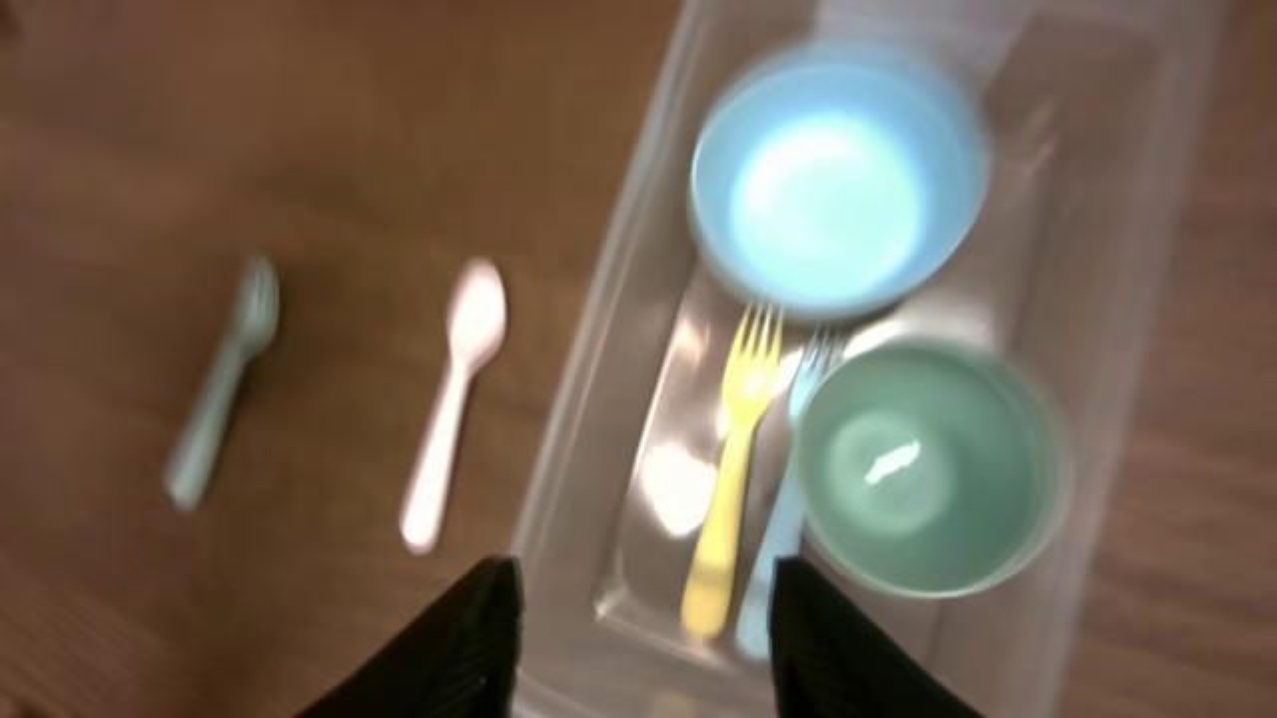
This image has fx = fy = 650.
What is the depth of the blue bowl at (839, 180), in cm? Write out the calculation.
Physical size ≈ 13.0 cm
Edges: (839, 40), (839, 320)
Size in pixels = 320 − 40 = 280 px
Depth = focal length × physical size ÷ size in pixels = 650 × 13.0 ÷ 280 = 30.2 cm
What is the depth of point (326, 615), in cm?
37.4
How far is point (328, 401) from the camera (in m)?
0.40
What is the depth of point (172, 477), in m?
0.41
